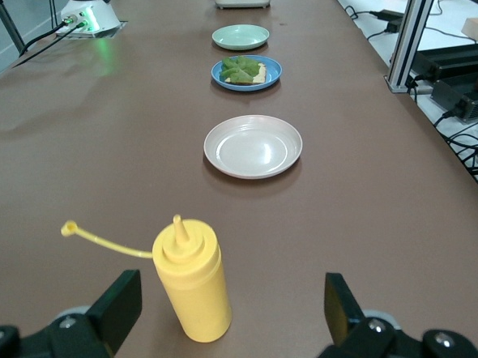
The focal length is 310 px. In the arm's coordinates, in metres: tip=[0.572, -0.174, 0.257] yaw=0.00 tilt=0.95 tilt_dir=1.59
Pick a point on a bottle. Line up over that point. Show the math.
Bottle: pixel (186, 256)
Spot straight below the gripper: below the picture
Offset right in the picture ≈ -0.051 m
Offset up in the picture ≈ 0.067 m
Picture right, in the arm's axes = (cos(yaw), sin(yaw)) = (cos(0.00), sin(0.00)) = (1.000, 0.000)
Picture up, in the arm's axes = (-sin(yaw), cos(yaw)) = (0.000, 1.000)
Move = offset right × picture right + offset up × picture up = -0.051 × (1.000, 0.000) + 0.067 × (0.000, 1.000) = (-0.051, 0.067) m
New position = tip + move = (0.572, -0.174) + (-0.051, 0.067) = (0.521, -0.107) m
Distance to move = √((-0.051)² + 0.067²) = 0.084 m
Lined up before moving (within 0.02 m)? 0.084 ≥ 0.02, so no
